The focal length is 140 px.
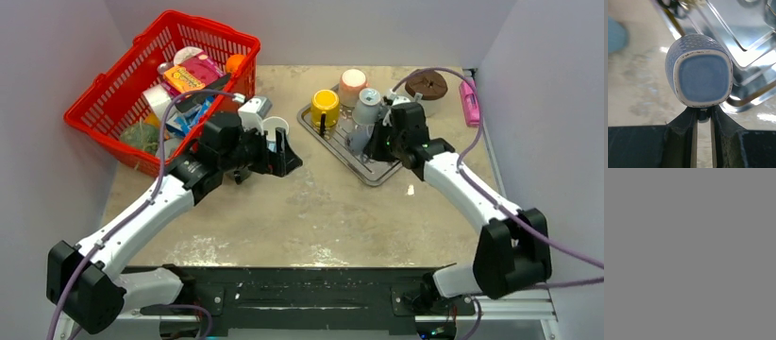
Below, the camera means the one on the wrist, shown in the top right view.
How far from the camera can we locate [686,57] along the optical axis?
0.09 meters

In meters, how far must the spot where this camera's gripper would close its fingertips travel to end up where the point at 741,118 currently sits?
0.14

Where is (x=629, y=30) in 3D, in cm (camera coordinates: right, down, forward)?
(-13.7, -11.9, 32.1)

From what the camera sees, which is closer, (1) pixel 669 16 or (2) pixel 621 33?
(1) pixel 669 16

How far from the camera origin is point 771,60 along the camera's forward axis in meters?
0.22

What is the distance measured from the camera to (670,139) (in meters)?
0.04

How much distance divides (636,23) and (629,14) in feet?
0.09

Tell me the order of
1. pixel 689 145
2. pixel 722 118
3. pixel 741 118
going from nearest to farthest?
pixel 689 145
pixel 722 118
pixel 741 118

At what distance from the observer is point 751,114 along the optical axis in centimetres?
24.3

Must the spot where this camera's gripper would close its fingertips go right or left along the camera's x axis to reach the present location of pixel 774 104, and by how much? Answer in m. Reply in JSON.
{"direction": "right", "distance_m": 0.130}

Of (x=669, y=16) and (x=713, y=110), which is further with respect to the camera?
(x=669, y=16)

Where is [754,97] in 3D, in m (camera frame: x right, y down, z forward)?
(0.110, 0.024, 0.231)

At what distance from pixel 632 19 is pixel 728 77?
0.30m

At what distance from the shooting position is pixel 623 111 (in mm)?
356

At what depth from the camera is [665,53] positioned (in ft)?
0.97

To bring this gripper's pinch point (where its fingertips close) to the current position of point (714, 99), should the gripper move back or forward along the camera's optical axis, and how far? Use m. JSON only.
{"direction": "back", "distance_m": 0.053}

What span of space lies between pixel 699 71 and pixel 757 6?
205 millimetres

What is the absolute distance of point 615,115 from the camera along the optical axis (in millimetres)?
368

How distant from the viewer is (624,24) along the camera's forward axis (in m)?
0.32

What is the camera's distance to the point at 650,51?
1.009 ft

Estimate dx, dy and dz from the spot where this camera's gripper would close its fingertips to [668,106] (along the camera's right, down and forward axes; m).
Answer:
(-0.065, 0.030, 0.158)

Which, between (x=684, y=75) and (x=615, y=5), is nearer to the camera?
(x=684, y=75)

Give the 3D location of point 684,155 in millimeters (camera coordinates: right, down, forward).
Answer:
(-3, 32, 61)

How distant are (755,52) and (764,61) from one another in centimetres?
2.2

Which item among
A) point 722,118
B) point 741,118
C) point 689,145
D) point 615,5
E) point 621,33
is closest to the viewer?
point 689,145

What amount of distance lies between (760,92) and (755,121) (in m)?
0.06

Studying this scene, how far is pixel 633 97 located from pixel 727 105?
0.22 m
